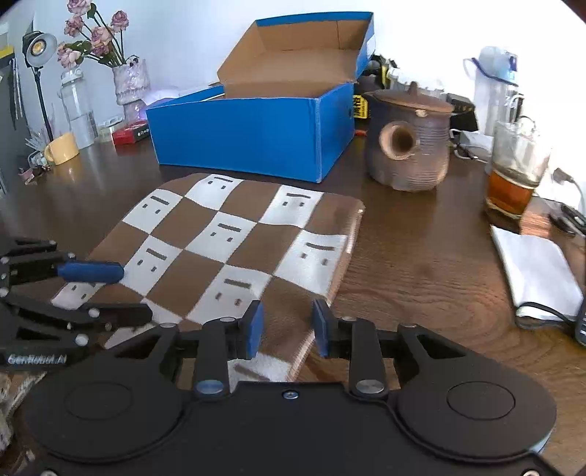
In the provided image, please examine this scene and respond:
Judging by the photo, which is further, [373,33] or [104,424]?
[373,33]

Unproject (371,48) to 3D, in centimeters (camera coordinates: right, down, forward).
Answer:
(17.6, -40.9, 44.9)

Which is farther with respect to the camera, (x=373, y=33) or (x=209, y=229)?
(x=373, y=33)

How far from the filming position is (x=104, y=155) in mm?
540

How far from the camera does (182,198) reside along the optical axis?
267 millimetres

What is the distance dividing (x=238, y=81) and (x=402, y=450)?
605 millimetres

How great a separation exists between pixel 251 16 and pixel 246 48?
12.7 centimetres

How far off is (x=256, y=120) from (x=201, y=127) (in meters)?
0.092

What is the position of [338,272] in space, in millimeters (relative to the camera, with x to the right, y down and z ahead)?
(36, 22, 189)

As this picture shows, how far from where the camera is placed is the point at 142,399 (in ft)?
0.146

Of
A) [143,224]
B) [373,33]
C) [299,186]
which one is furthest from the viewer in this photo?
[373,33]

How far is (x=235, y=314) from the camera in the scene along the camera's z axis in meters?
0.170

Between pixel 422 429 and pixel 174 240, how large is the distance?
23.6 cm

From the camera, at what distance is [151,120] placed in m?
0.371

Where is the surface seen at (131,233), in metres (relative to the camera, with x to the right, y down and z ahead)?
(-0.153, -0.008, 0.235)

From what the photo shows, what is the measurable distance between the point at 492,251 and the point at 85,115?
103.4cm

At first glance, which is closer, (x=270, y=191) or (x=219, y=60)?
(x=270, y=191)

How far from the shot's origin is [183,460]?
32 millimetres

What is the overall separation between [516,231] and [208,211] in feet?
1.109

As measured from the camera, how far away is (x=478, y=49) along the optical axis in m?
0.366

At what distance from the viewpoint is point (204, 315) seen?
0.171m

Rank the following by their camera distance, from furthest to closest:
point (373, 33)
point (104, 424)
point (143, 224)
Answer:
point (373, 33) > point (143, 224) > point (104, 424)

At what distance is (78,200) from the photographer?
34.4 cm
